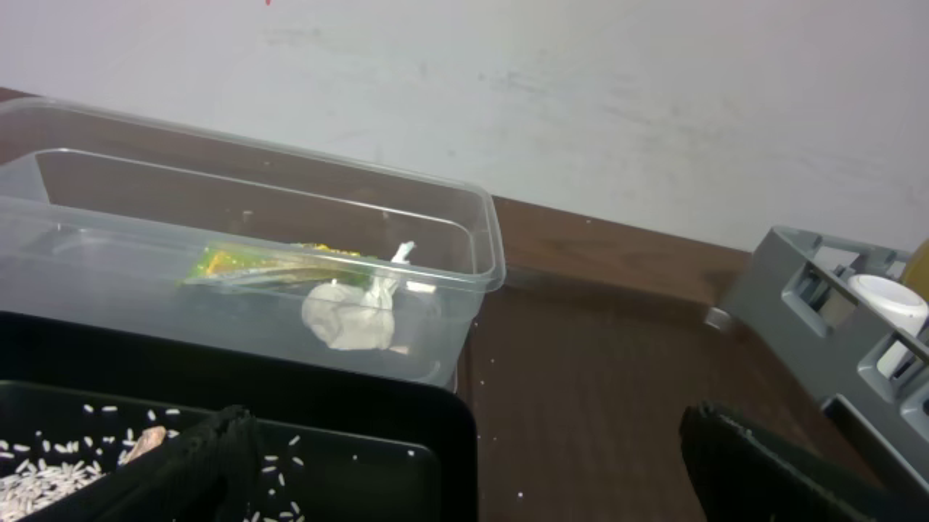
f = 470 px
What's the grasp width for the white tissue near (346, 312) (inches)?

2.0

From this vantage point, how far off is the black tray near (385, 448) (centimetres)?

27.1

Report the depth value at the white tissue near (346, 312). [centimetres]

26.4

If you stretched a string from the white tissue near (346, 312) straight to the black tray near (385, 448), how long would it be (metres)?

0.082

